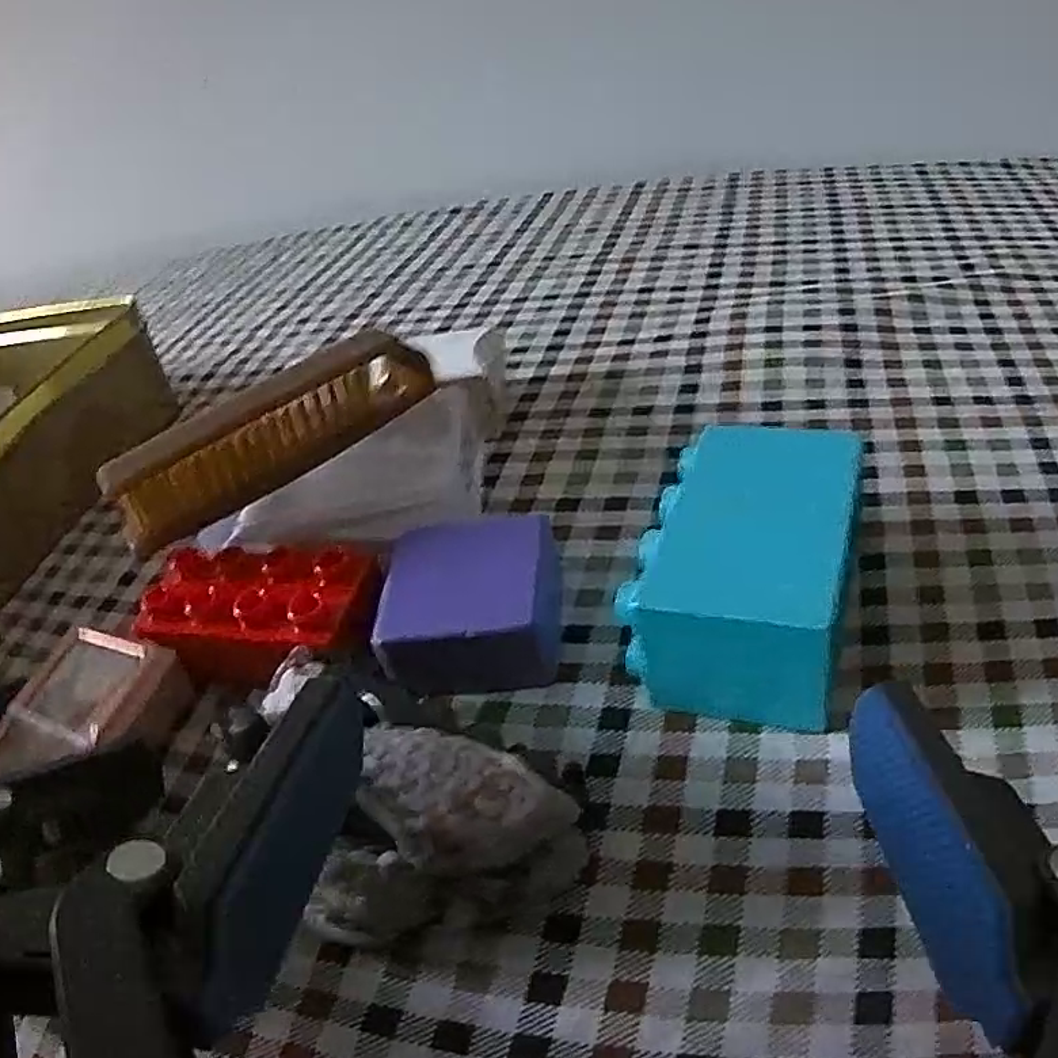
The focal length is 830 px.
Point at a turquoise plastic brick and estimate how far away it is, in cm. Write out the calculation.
Position in the image: (731, 606)
Opposite edges: (637, 557), (845, 584)
Size in pixels = sqrt((845 - 637)^2 + (584 - 557)^2) = 210 px
Physical size: about 4.0 cm
Depth = focal length * physical size / size in pixels = 830 * 4.0 / 210 = 15.8 cm
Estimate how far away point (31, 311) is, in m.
0.329
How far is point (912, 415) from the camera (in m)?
0.240
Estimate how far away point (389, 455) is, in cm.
21.8
